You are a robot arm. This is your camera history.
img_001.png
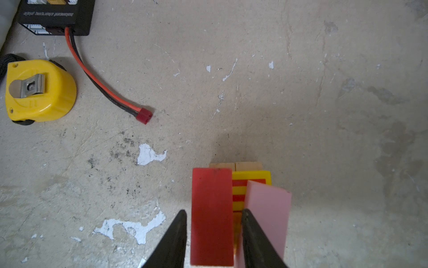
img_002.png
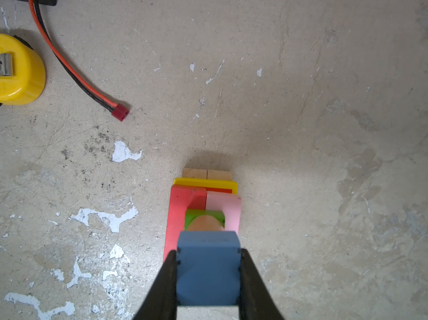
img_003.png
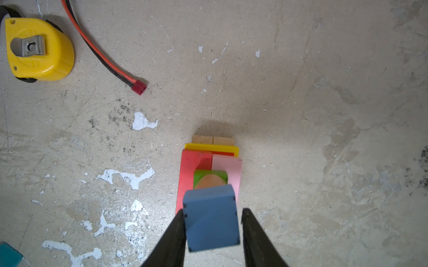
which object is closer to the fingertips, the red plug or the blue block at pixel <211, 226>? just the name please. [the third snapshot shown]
blue block
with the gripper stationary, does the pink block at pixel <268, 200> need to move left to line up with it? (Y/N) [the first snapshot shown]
Y
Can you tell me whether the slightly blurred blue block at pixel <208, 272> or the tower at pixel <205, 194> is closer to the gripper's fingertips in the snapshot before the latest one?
slightly blurred blue block
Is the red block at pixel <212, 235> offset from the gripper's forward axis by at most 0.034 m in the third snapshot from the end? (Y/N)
Y
